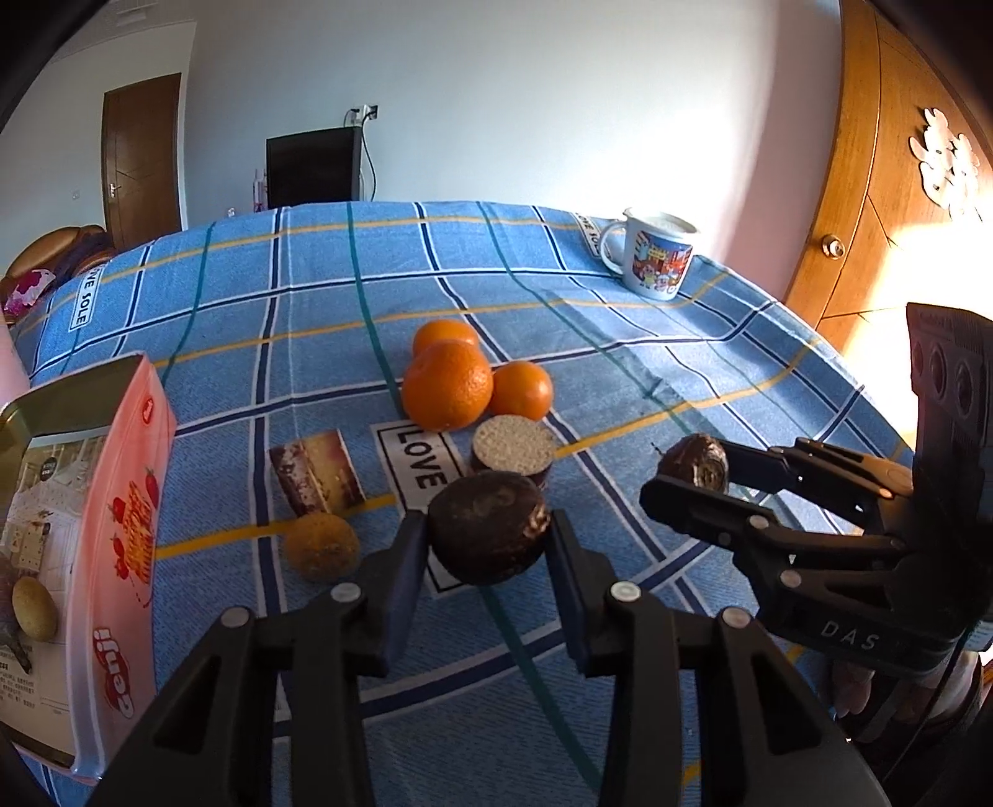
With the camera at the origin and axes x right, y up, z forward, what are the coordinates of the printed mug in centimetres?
(19.5, 18.2, 38.4)

